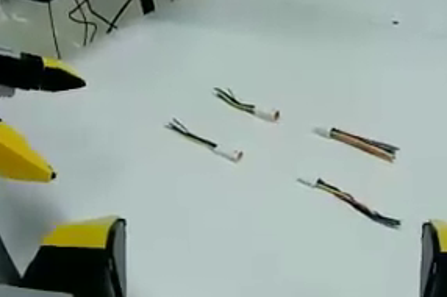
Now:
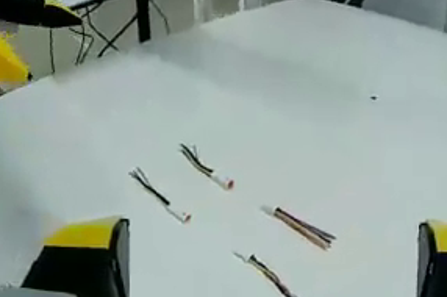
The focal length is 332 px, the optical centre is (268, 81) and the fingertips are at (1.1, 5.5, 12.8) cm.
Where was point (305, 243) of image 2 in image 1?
[368, 157]
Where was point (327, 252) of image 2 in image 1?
[393, 163]
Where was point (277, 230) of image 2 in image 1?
[337, 150]
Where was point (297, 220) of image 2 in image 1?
[356, 137]
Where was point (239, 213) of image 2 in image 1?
[292, 140]
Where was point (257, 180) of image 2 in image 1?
[302, 107]
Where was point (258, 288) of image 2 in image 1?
[331, 209]
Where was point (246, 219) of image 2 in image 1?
[300, 145]
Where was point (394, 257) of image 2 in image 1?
out of view
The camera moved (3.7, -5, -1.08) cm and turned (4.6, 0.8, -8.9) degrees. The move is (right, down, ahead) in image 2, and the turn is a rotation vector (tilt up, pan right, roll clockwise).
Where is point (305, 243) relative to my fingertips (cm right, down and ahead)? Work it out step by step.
In image 1: (368, 157)
Lens distortion: large, but it has little effect on this depth
With the camera's turn undone = (368, 157) rotated by (-4.6, -0.8, 8.9) degrees = (350, 200)
Shift in x = 350 − 305 = 45 px
Pixels from centre = 350 − 268 = 82 px
Depth = (focal length × move right − pixels from centre × move ahead) / shift = (332 × 3.7 − 82 × (-1.08)) / 45 = (1228.4 − (-88.56)) / 45 = 1316.96 / 45 = 29.3 cm
Right of the camera ≈ 3.6 cm
Down from the camera ≈ 15.7 cm
From the fingertips = (right, down, depth) − fingertips = (3.6, 15.7, 29.3) − (1.1, 5.5, 12.8) = (2.5, 10.2, 16.5) cm
Between the fingers? no
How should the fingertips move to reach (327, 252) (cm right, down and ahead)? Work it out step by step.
In image 1: (393, 163)
Lens distortion: large, but it has little effect on this depth
With the camera's turn undone = (393, 163) rotated by (-4.6, -0.8, 8.9) degrees = (374, 210)
Shift in x = 374 − 327 = 47 px
Pixels from centre = 374 − 268 = 106 px
Depth = (focal length × move right − pixels from centre × move ahead) / shift = (332 × 3.7 − 106 × (-1.08)) / 47 = (1228.4 − (-114.48)) / 47 = 1342.88 / 47 = 28.6 cm
Right of the camera ≈ 5.7 cm
Down from the camera ≈ 16.5 cm
From the fingertips = (right, down, depth) − fingertips = (5.7, 16.5, 28.6) − (1.1, 5.5, 12.8) = (4.6, 11.0, 15.8) cm
Between the fingers? no
